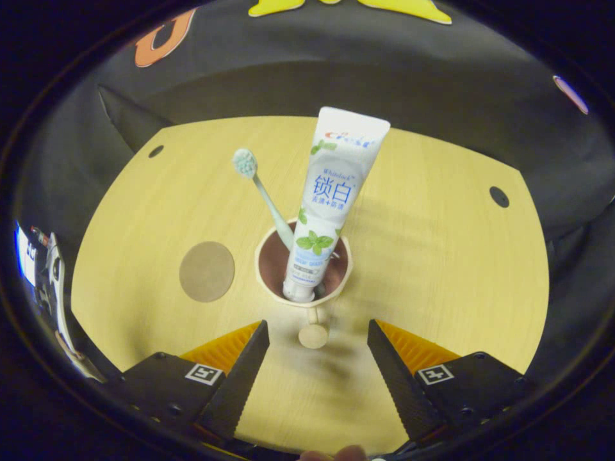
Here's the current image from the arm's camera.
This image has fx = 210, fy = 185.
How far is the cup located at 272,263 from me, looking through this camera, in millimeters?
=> Approximately 175 mm.
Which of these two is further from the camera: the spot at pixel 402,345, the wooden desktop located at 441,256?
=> The wooden desktop located at 441,256.
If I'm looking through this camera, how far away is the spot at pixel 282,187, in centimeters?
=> Approximately 30.6 cm.
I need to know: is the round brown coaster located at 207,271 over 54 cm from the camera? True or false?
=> False.
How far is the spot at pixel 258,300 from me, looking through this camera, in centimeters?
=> Approximately 23.4 cm.
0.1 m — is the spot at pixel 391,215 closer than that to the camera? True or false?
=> False.
